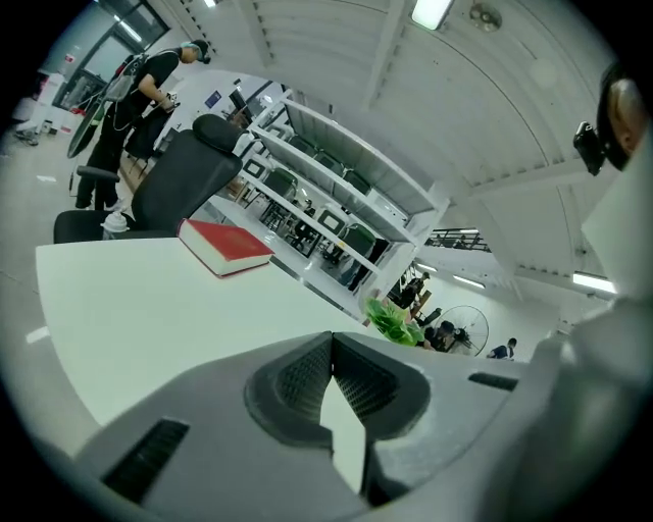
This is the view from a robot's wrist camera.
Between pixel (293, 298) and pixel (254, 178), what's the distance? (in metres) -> About 1.225 meters apart.
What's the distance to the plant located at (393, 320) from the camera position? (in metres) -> I'd say 0.331 meters.
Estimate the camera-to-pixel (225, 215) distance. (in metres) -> Maybe 1.154 meters.
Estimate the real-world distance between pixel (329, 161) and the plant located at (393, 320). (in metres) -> Around 1.373 meters.
